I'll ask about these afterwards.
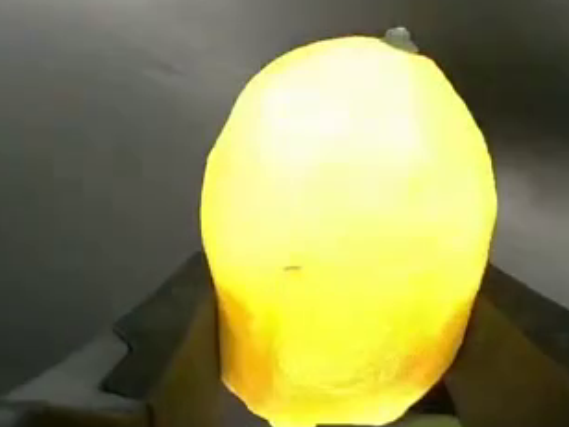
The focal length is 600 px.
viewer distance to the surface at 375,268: 9 cm
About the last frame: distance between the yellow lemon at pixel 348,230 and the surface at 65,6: 16 cm
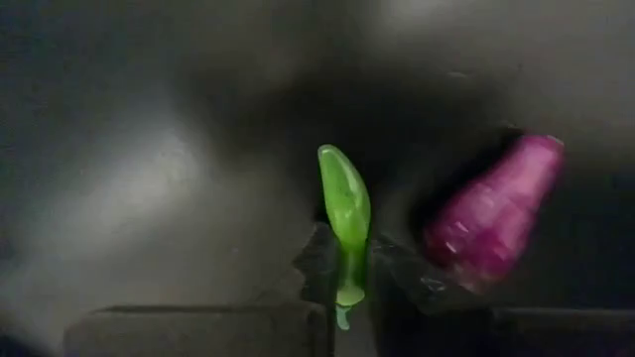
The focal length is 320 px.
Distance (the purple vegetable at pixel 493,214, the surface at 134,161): 12 cm
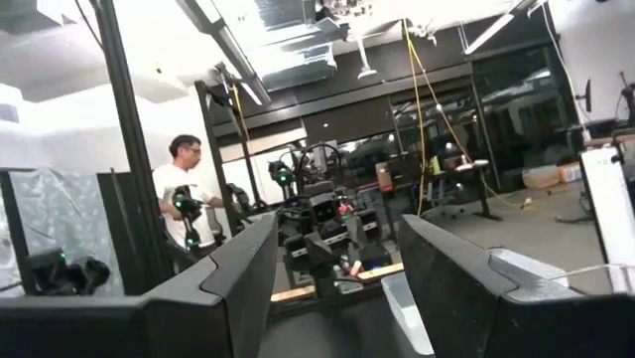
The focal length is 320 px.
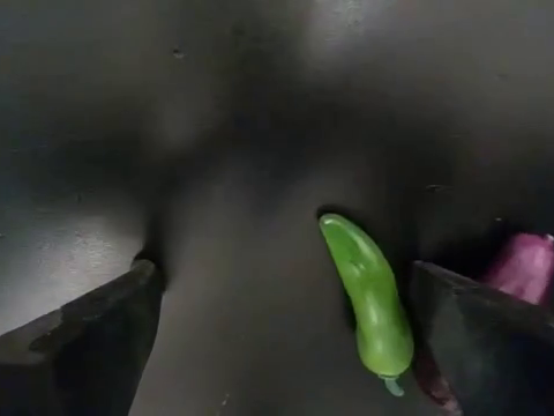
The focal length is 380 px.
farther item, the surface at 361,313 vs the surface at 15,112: the surface at 361,313
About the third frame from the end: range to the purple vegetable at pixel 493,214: 9 cm
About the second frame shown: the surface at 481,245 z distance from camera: 9 cm
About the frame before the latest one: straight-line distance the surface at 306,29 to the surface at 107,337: 346 cm
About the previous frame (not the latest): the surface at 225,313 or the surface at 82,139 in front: the surface at 225,313
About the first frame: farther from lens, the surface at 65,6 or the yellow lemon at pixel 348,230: the surface at 65,6
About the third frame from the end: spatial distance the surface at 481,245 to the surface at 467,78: 5 cm
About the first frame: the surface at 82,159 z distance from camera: 22 cm
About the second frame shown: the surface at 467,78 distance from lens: 10 cm
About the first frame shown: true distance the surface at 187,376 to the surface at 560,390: 4 cm
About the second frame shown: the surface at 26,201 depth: 12 cm
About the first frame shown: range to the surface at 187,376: 7 cm
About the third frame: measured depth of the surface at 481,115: 481 cm
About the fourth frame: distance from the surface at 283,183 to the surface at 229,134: 2 cm
